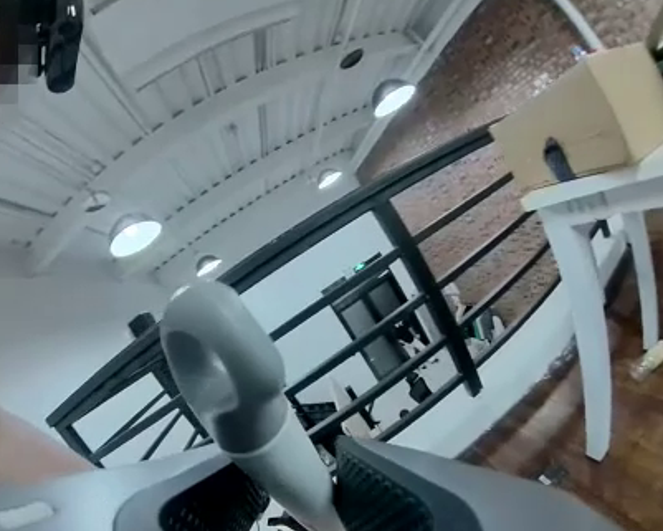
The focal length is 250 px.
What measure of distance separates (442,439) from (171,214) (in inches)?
185.27

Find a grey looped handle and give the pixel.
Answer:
[232,373]

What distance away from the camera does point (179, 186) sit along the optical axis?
337.0cm

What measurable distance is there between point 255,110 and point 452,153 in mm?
3060

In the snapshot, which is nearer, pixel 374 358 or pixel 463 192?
pixel 463 192

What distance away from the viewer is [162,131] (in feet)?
7.302

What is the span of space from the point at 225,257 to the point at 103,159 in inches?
137.41

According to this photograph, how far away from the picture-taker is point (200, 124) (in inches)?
91.60

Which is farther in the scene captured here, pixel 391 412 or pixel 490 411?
pixel 391 412

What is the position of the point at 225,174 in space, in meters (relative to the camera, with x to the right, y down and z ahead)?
(-1.754, -1.606, 4.038)

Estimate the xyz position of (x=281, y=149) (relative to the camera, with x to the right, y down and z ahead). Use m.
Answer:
(-0.852, -2.123, 4.422)

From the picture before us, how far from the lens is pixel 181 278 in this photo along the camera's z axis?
16.449 feet

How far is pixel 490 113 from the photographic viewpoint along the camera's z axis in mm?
2888

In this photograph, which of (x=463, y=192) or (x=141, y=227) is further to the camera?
(x=463, y=192)

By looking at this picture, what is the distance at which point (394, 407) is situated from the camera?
156.43 inches

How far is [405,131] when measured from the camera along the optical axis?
436.4 centimetres

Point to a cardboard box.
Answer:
[596, 108]

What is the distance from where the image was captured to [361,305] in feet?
21.226

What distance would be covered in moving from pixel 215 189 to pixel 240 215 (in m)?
1.352
